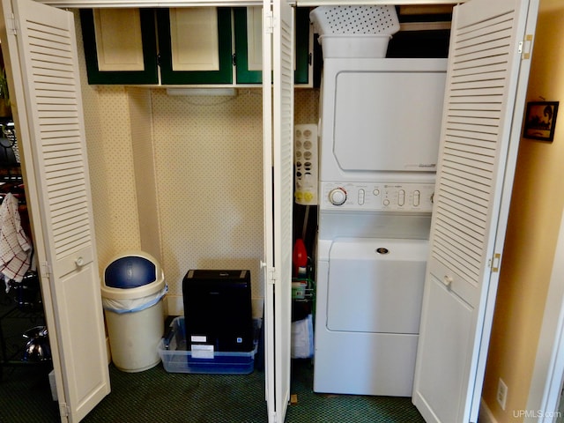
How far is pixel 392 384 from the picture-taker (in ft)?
7.48

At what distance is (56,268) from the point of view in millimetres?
1861

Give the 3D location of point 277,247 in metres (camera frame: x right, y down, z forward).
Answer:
(-0.02, 0.15, 1.75)

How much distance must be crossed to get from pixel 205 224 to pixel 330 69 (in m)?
1.47

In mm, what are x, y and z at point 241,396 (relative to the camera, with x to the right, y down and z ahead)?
(-231, 1039, 2357)

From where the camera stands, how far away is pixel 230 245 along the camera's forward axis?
3000 mm

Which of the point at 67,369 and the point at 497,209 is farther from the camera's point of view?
the point at 67,369

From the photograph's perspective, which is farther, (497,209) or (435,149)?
(435,149)

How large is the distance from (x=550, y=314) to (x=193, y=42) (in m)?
2.07

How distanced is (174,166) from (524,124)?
2.08 m

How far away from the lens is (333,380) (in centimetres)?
229

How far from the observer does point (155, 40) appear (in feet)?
7.41

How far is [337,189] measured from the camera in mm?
2102

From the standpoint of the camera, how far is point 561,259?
1.49m

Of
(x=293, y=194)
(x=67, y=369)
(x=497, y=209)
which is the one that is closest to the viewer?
(x=497, y=209)

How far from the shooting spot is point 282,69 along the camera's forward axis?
166 cm

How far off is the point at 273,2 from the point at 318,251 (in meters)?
1.18

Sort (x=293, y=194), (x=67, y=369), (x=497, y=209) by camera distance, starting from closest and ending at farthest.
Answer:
(x=497, y=209) → (x=67, y=369) → (x=293, y=194)

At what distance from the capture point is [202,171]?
287cm

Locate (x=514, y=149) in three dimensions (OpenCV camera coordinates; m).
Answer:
(0.82, -0.22, 1.48)

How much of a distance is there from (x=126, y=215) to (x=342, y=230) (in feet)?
4.47

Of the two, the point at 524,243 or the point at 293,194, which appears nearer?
the point at 524,243

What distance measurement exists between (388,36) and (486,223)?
3.29 ft
